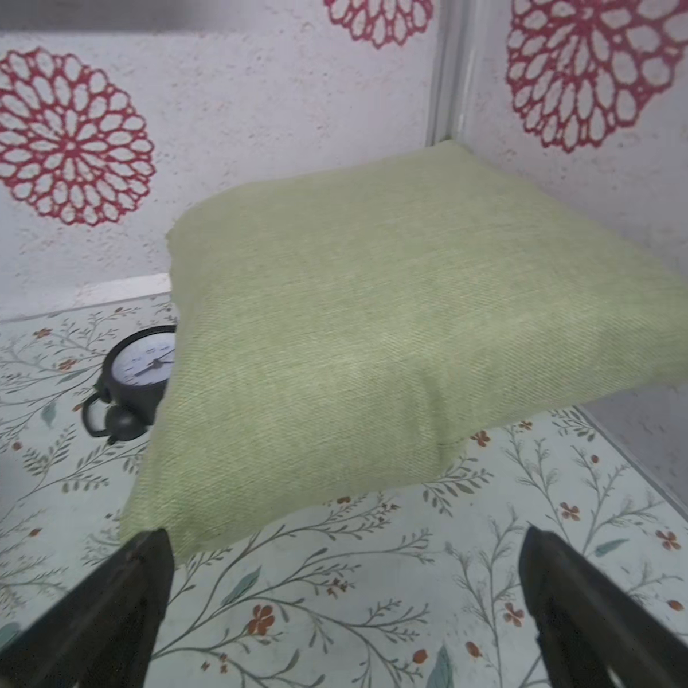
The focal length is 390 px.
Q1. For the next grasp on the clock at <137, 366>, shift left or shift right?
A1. Left.

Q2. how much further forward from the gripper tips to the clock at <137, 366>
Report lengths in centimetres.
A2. Approx. 24.3 cm.

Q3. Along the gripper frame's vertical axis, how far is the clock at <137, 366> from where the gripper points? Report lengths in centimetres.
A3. Down by 9.4 cm.

